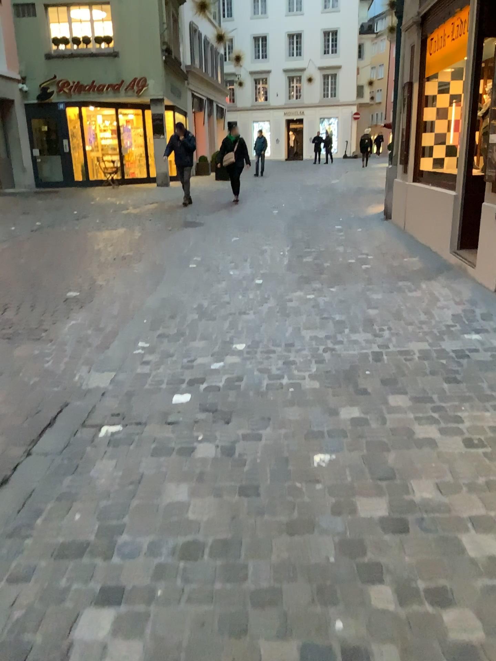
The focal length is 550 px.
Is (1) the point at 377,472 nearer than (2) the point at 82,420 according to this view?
Yes

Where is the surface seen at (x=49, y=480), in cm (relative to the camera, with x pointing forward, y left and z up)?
(226, 81, -65)

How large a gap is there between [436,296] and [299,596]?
10.9 feet

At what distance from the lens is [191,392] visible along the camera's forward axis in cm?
303

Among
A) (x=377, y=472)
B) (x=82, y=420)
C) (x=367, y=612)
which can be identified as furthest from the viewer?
(x=82, y=420)

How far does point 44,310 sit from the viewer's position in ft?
15.0

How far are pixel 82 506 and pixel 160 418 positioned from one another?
0.73 meters

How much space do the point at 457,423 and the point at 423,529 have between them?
0.78m

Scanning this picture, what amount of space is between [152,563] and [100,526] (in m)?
0.30

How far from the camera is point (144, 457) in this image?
2.39 meters

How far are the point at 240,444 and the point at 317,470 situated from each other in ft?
1.33

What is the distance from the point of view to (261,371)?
3.25 m

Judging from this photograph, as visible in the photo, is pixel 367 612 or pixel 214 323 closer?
pixel 367 612

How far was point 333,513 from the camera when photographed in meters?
1.94

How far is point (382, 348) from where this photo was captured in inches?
135

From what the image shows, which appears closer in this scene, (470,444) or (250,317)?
(470,444)

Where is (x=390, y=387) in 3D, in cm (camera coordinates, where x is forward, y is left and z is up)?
(290, -76, -34)

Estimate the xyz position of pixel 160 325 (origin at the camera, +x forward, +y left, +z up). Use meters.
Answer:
(4.17, 0.66, -0.02)

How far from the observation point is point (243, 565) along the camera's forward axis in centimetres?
173

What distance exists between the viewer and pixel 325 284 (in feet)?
16.3

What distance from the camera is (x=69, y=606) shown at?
5.30ft

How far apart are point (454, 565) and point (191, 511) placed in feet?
2.96

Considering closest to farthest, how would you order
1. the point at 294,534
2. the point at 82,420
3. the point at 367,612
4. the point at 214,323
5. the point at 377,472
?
the point at 367,612
the point at 294,534
the point at 377,472
the point at 82,420
the point at 214,323
